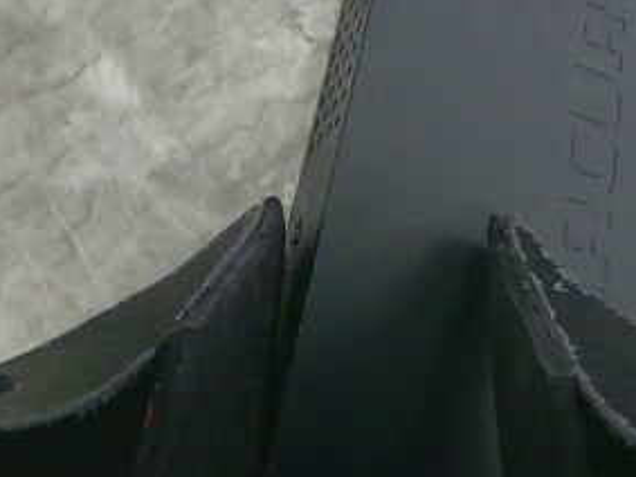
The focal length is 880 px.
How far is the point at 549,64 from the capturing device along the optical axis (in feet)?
0.539

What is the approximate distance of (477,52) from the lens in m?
0.160

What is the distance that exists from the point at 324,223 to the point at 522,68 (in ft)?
0.167

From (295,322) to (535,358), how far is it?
60 millimetres

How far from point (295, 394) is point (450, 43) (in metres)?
0.069

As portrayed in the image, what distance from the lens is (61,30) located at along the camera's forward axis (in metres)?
0.164

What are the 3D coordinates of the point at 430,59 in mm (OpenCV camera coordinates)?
(20, -33, 157)

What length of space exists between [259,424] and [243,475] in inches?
0.43

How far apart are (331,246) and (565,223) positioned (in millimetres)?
45

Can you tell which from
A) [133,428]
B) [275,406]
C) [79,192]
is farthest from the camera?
[79,192]

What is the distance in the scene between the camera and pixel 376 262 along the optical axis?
0.478ft

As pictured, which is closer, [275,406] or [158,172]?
[275,406]

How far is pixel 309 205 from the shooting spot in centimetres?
15.6

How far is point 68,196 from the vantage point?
0.518 ft

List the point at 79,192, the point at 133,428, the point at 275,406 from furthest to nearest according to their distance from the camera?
the point at 79,192
the point at 275,406
the point at 133,428

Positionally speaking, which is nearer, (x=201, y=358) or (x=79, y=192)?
(x=201, y=358)

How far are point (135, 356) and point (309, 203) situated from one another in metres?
0.073

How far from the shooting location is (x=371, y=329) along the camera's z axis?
14.3cm

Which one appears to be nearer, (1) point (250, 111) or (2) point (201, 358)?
(2) point (201, 358)

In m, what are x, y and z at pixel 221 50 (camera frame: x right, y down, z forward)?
(-0.019, -0.037, 0.173)

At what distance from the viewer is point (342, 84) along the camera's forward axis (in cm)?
16.0

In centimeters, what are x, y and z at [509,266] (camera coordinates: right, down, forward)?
(2.6, 0.4, 11.8)

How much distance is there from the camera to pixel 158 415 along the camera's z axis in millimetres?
82
